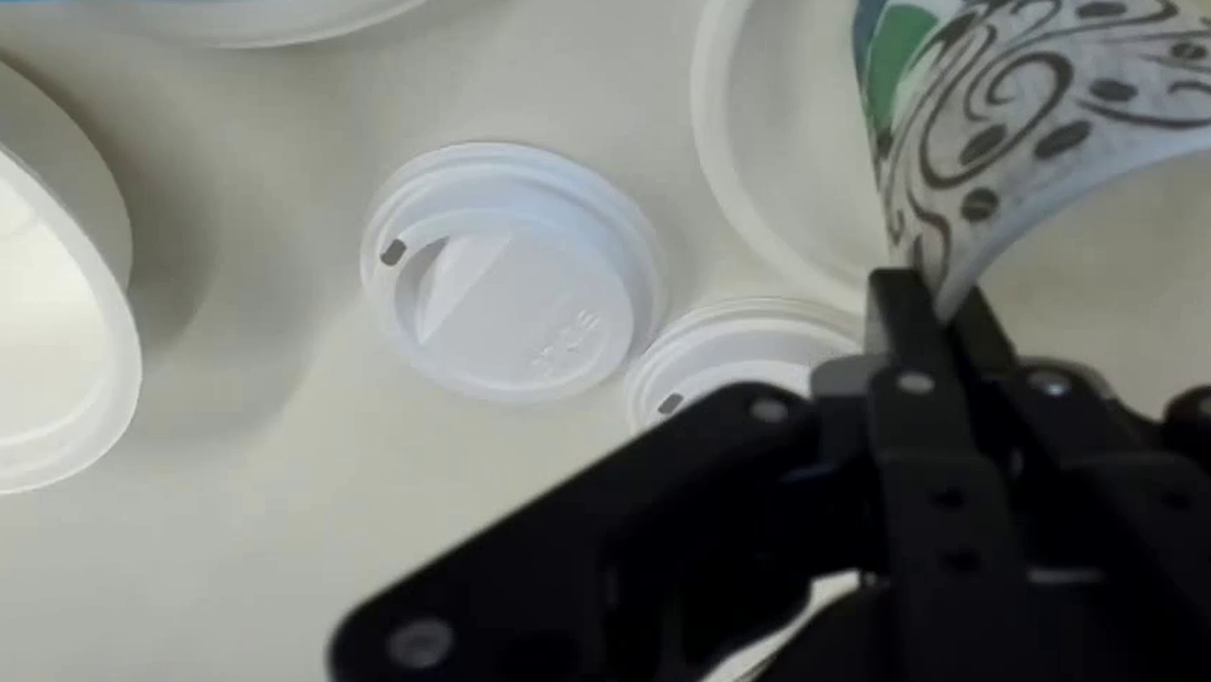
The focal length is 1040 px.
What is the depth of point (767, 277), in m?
0.314
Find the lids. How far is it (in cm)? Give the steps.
Pixel: (514, 279)
Opposite edges: (361, 272), (656, 272)
Apparent span = 656 - 361 = 295 px
True span ≈ 8.4 cm
Distance = focal length * true span / apparent span = 1040 * 8.4 / 295 = 29.6 cm
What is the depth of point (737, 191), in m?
0.288
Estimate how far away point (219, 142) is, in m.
0.289
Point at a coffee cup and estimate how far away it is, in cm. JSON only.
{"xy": [1061, 76], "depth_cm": 15.6}
